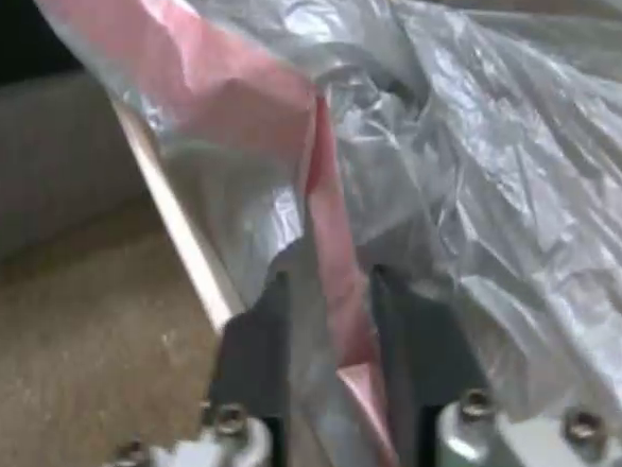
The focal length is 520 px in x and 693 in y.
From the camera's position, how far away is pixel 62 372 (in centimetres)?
56.8

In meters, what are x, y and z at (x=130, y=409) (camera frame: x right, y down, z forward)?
(-0.198, 0.144, 0.551)

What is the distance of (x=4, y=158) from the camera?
0.58 metres

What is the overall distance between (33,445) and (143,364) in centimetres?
12.8

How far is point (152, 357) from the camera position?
1.944ft

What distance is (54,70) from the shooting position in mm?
555

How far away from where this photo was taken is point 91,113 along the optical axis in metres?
0.61

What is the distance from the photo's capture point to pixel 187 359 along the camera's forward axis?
1.955ft

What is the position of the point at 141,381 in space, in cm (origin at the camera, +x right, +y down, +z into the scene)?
(-19.2, 12.6, 57.3)

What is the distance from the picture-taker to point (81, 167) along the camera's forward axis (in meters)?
0.64

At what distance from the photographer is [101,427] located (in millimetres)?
536

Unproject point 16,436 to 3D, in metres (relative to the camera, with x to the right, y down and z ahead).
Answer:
(-0.309, 0.160, 0.522)

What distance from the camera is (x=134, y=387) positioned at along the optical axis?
566 millimetres

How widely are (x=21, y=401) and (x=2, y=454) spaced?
0.154ft
